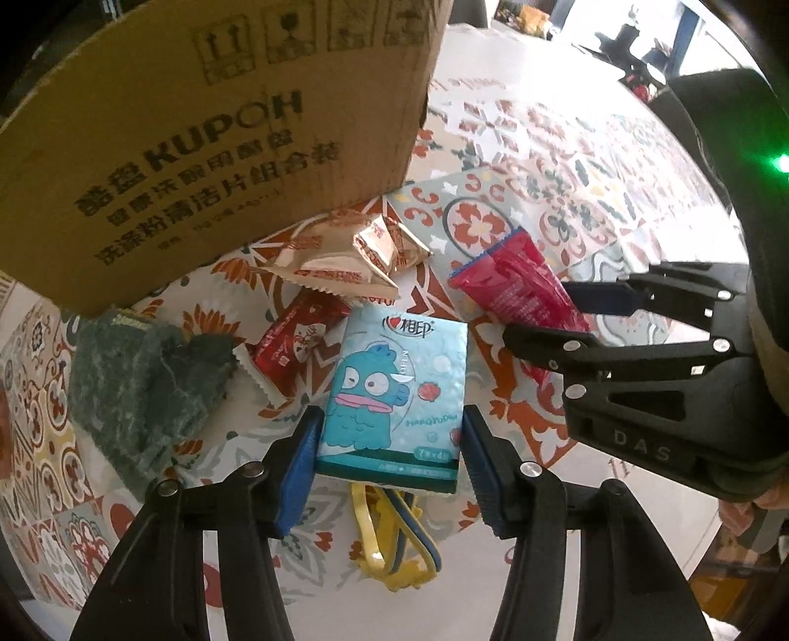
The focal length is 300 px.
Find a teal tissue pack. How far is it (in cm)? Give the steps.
Location: (398, 383)
Opposite edges: (331, 387), (462, 409)
Size in the image = sqrt((462 - 331)^2 + (409 - 387)^2) = 133 px
Actual size: about 5.0 cm
Depth = focal length * actual size / size in the image = 300 * 5.0 / 133 = 11.3 cm
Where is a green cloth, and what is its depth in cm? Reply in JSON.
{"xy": [143, 388], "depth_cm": 10.2}
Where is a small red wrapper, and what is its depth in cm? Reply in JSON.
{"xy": [272, 361], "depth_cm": 13.2}
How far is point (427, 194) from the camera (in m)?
0.189
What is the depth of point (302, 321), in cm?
13.7
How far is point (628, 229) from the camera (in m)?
0.213
